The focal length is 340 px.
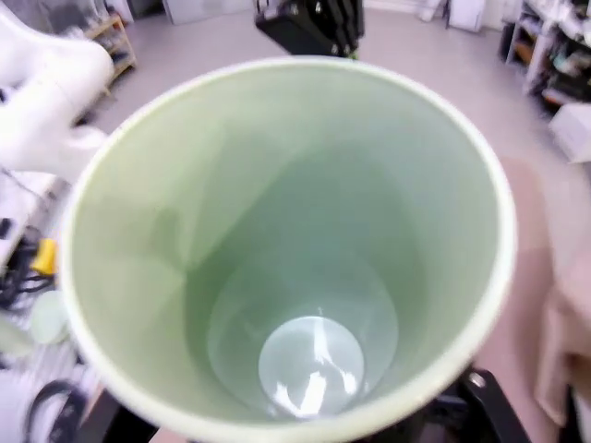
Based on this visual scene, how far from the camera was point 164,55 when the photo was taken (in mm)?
2796

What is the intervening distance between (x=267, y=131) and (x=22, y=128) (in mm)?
434

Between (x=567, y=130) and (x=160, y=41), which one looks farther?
(x=160, y=41)

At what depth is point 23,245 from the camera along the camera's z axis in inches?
25.25

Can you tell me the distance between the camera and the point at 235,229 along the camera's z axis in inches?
5.62

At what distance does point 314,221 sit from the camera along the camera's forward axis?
0.148m

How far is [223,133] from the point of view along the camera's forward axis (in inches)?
4.56

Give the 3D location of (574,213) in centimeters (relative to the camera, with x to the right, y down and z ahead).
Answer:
(153.0, -8.6, 142.0)

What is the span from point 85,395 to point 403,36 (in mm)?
3239

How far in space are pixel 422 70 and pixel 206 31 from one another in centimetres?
224.0

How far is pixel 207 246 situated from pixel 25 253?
0.767m

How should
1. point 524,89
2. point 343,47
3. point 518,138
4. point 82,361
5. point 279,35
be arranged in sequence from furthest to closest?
point 524,89
point 518,138
point 82,361
point 343,47
point 279,35

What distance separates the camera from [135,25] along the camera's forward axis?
3654 mm

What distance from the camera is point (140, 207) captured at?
0.104 meters

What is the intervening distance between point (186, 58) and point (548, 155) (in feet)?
9.796

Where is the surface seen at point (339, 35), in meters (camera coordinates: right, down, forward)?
(0.029, -0.145, 0.221)

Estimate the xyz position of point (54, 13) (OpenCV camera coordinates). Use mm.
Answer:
(-2277, -2005, 2017)

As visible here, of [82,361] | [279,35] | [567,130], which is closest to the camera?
[279,35]

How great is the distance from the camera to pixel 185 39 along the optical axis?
2971mm

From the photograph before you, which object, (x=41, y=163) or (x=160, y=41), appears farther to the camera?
(x=160, y=41)

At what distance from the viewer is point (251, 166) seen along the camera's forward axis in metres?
0.129

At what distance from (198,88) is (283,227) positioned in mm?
72

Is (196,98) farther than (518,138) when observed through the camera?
No
